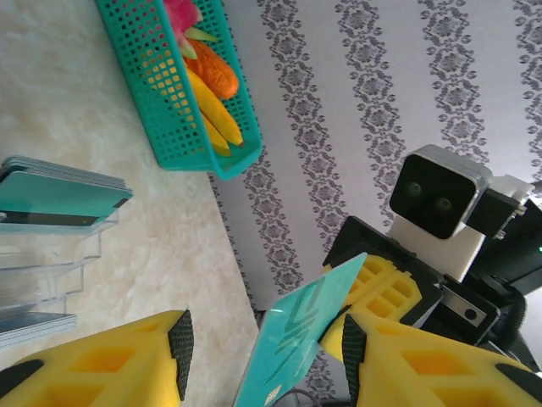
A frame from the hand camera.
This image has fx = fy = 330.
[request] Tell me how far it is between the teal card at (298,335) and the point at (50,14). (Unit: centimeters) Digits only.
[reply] 44.1
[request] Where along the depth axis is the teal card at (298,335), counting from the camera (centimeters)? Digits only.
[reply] 12.8
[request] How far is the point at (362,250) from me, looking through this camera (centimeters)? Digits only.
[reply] 19.7
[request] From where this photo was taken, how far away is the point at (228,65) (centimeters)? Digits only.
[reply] 59.7
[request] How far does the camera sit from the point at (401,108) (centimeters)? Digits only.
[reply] 61.7
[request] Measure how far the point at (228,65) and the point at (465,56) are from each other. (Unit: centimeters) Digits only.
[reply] 41.3
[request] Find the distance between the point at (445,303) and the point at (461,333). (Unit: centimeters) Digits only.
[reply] 1.9
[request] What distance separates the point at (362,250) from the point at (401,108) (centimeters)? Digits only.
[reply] 50.8
